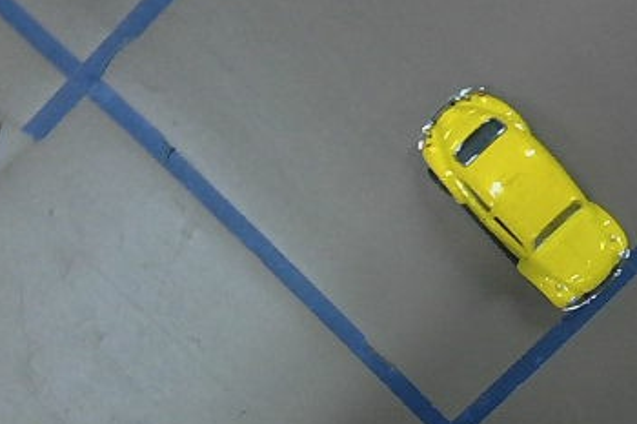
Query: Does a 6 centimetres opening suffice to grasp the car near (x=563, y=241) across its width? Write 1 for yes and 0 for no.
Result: 1
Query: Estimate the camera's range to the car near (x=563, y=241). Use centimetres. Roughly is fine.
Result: That's 36 centimetres.
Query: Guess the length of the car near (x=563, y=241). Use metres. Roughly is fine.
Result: Approximately 0.11 metres.
